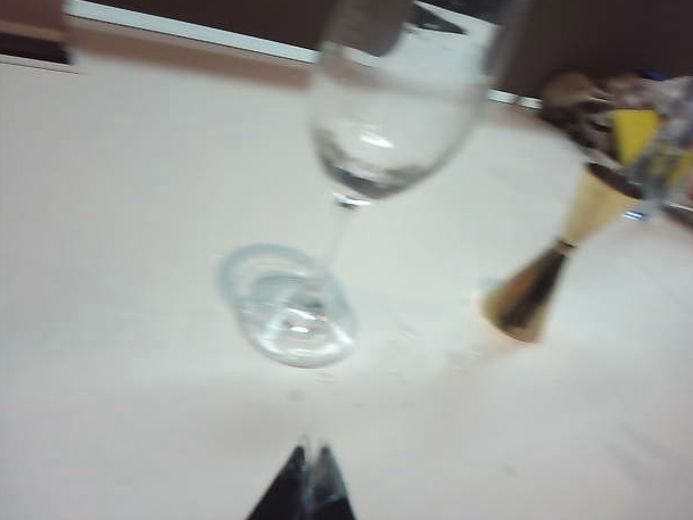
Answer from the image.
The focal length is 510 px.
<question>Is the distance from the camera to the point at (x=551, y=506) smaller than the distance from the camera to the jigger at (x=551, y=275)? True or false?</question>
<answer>True.</answer>
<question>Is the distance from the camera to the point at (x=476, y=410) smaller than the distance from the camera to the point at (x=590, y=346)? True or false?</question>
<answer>True.</answer>
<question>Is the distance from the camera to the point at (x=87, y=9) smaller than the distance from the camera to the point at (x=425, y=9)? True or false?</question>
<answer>False.</answer>
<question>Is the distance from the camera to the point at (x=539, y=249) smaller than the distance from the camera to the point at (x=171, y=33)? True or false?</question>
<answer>True.</answer>
